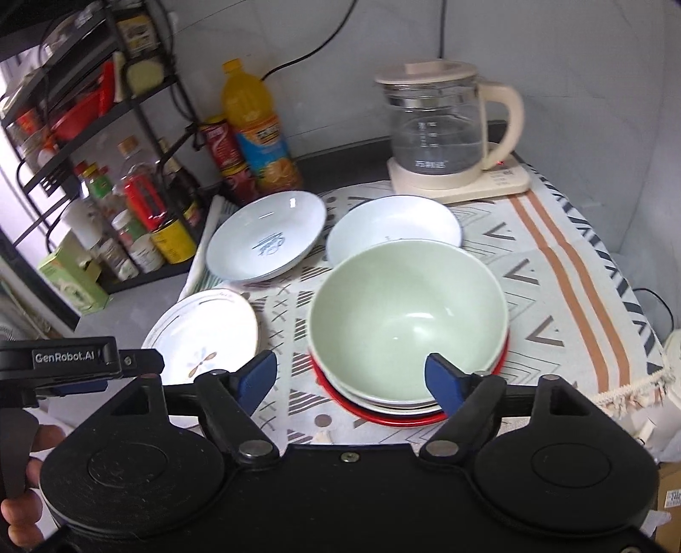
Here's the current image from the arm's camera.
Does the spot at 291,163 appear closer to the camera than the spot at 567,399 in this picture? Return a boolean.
false
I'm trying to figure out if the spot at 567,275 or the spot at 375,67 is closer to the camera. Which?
the spot at 567,275
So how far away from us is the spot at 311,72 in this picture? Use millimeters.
470 millimeters
